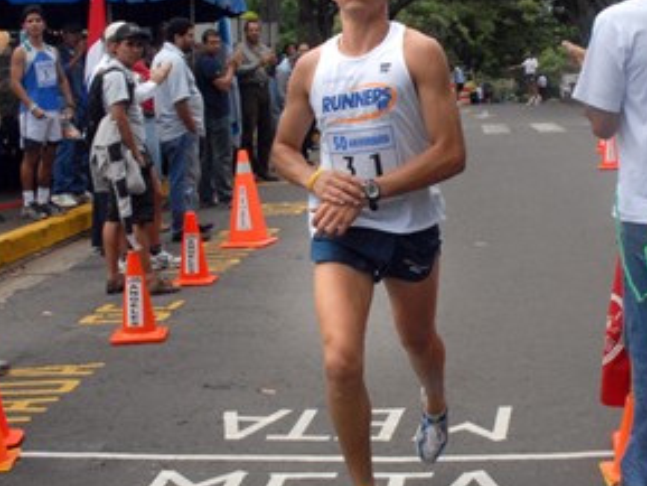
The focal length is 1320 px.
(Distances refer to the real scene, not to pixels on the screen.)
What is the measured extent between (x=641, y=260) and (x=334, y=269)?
1.07 m

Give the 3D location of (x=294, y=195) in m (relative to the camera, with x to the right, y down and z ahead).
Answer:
(-0.35, -0.56, 15.74)

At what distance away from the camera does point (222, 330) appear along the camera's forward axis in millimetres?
8057

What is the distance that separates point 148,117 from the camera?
35.9 feet

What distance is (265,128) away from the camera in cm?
1736

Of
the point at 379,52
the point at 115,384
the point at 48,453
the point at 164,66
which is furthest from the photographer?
the point at 164,66

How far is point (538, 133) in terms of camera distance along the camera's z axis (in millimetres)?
25610

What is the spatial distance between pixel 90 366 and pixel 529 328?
2554 millimetres

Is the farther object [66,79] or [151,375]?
[66,79]

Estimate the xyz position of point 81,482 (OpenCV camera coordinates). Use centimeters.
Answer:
(-97, 96, 529)

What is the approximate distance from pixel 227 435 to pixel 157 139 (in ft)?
18.8

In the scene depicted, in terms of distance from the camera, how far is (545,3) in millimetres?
61199

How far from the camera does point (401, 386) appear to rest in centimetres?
655

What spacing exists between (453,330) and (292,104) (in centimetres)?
348

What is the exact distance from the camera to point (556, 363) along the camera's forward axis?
6907 mm

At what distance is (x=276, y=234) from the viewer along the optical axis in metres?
12.3

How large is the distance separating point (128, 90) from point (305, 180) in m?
4.81

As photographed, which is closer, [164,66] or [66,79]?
[164,66]

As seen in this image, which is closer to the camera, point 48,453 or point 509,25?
point 48,453

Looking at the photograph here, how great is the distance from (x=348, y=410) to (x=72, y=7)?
14.5m

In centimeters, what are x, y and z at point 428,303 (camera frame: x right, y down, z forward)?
(36, 21, 457)

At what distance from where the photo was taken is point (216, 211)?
14450mm

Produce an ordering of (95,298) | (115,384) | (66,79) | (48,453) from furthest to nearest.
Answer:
1. (66,79)
2. (95,298)
3. (115,384)
4. (48,453)
